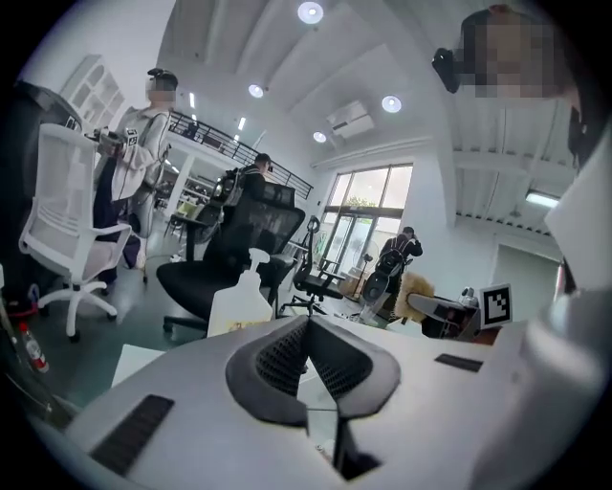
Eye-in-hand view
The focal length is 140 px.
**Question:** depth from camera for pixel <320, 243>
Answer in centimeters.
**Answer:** Pixel <320, 243> sits about 533.0 centimeters away.

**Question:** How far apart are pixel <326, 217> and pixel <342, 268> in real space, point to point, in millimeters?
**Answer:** That's roughly 2170 millimeters.

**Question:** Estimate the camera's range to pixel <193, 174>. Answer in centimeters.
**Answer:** It's 398.2 centimeters away.

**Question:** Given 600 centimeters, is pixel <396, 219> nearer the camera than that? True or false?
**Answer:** True.

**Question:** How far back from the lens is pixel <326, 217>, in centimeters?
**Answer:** The depth is 562.4 centimeters.

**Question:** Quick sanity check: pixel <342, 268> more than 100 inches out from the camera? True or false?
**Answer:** True.

